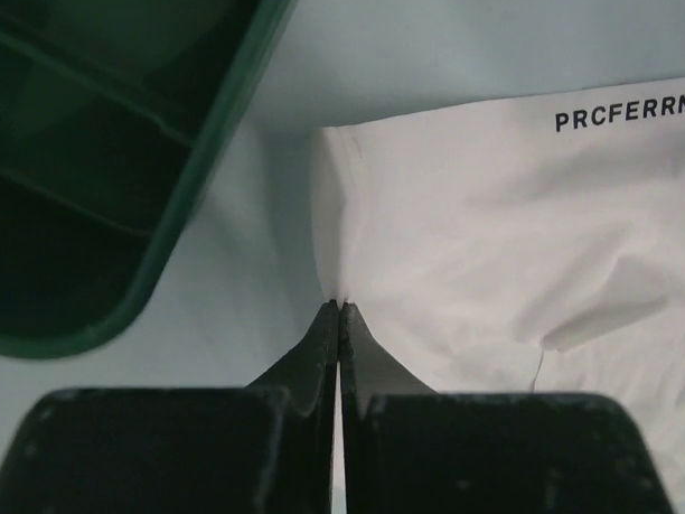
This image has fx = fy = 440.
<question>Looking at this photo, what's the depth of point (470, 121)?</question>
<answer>6.9 inches</answer>
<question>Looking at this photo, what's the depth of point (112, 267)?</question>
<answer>6.0 inches</answer>
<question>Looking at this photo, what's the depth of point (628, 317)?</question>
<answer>8.0 inches</answer>
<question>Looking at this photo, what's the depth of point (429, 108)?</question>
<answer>7.0 inches</answer>
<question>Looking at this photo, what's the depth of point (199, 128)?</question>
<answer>6.6 inches</answer>
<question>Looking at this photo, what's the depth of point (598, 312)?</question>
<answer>7.9 inches</answer>
